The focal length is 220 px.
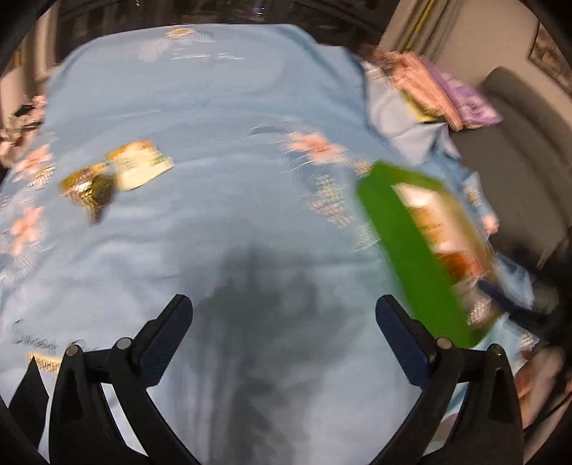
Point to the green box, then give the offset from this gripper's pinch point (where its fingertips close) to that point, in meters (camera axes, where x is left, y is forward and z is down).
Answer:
(422, 257), offset (-0.150, 0.078, -0.009)

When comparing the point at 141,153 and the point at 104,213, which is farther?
the point at 141,153

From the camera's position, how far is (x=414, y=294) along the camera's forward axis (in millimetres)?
217

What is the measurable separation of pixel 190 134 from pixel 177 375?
34.6cm

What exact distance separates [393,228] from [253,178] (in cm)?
19.7

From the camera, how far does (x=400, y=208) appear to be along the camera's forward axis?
0.785 feet

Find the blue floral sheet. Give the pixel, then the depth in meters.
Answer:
(200, 107), 0.378 meters

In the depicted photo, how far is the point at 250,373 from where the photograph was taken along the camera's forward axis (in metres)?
0.150

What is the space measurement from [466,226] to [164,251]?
459 millimetres

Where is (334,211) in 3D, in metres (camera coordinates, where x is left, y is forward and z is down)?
(-0.066, 0.292, -0.030)

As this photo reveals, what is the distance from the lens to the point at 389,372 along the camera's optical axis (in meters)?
0.172

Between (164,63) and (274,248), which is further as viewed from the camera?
(164,63)

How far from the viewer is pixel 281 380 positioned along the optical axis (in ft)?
0.499

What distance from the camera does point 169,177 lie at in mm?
253

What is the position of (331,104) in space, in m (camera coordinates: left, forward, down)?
(-0.123, 0.513, -0.350)

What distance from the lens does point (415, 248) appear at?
0.717 feet

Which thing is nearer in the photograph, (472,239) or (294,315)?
(294,315)

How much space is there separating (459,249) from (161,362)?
1.454 feet

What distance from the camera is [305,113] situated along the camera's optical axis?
0.472 meters
